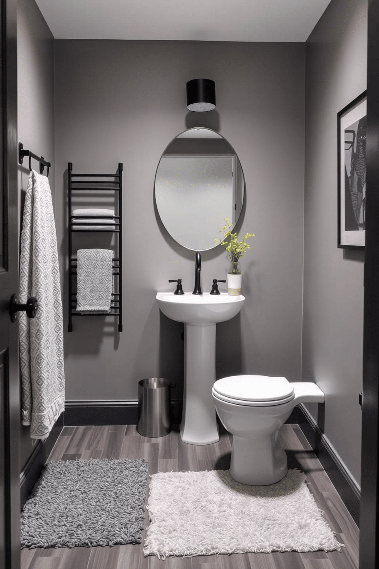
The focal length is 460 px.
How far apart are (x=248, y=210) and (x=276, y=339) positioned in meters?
0.87

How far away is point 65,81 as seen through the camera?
2.88 m

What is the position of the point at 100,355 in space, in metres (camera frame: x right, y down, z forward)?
(-0.58, 0.46, 3.00)

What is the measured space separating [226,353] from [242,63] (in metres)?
1.88

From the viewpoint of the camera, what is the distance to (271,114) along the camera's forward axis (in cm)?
295

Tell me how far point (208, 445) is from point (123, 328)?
2.98 ft

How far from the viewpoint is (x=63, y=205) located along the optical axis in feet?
9.57

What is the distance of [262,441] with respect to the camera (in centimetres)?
222

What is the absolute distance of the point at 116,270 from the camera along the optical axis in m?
2.96

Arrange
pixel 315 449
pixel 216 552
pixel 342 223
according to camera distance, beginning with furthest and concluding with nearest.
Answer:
1. pixel 315 449
2. pixel 342 223
3. pixel 216 552

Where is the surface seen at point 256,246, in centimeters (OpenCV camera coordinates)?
(44, -25, 300)

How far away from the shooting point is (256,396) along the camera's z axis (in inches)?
84.2

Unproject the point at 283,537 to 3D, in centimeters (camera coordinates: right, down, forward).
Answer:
(37, 101, 182)

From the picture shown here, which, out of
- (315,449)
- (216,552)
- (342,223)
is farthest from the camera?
(315,449)

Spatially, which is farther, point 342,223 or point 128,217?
point 128,217

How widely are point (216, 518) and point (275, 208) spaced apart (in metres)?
1.87

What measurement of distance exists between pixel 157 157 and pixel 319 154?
100cm

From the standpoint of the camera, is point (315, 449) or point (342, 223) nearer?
point (342, 223)

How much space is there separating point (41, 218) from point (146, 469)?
4.52 ft

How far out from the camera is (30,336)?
211 centimetres

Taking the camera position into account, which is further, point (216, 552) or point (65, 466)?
point (65, 466)

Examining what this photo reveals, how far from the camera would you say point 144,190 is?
2947 mm

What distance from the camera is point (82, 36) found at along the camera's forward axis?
281cm
